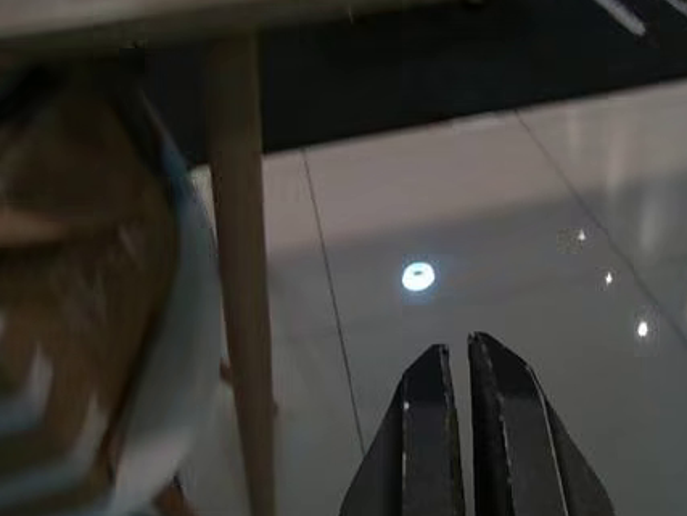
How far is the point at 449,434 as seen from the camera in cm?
8.2

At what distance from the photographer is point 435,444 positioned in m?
0.079

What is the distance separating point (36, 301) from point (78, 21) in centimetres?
17.2

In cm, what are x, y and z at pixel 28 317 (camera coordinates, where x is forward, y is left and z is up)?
(42.2, 19.0, -3.7)

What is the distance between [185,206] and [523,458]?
2.201ft

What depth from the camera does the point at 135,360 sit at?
1.855ft

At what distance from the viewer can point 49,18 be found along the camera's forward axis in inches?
16.38

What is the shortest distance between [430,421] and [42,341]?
399 millimetres

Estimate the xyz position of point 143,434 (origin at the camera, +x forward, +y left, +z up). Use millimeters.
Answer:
(546, 159, -143)

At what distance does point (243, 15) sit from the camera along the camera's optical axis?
425 millimetres

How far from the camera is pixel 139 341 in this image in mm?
573

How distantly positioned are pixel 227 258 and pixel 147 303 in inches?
3.68

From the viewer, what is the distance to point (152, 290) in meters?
0.599

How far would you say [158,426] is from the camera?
1.841 ft

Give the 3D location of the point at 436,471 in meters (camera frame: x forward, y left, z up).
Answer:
(0.076, -0.011, -0.025)

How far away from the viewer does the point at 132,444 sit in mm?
532

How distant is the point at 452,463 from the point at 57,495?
0.454 metres

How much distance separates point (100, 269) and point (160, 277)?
10.1 centimetres
